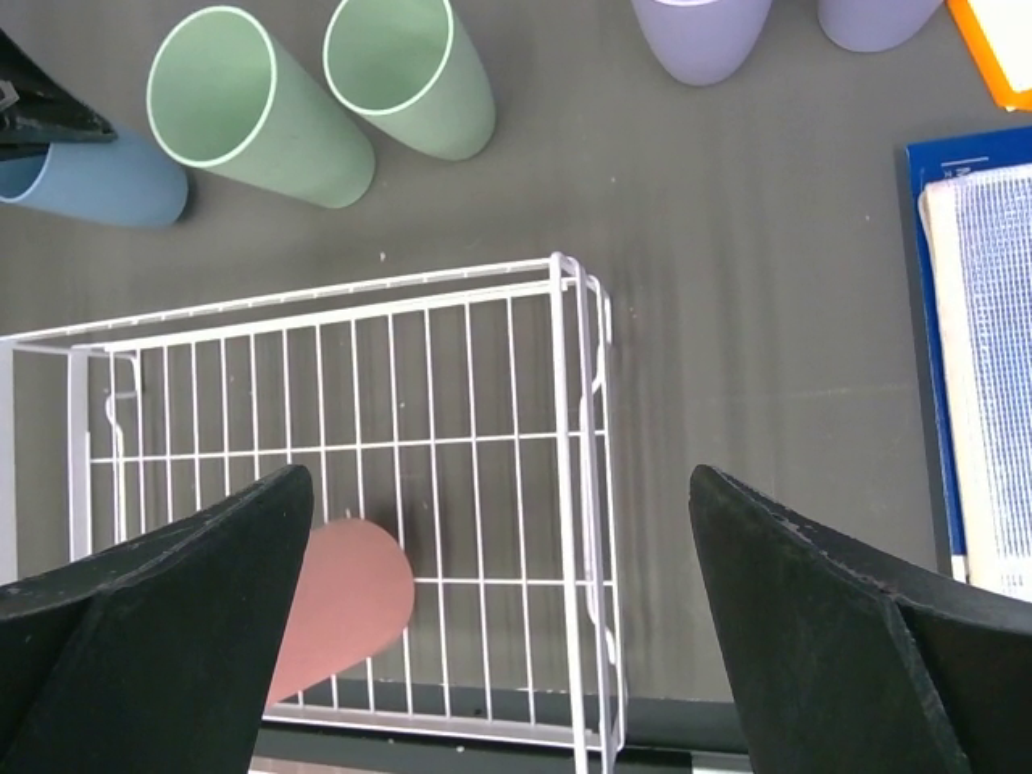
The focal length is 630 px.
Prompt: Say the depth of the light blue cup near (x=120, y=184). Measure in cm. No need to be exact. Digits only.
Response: 42

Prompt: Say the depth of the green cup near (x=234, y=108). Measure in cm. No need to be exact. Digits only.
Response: 39

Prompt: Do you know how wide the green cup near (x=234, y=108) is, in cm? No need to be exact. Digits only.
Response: 8

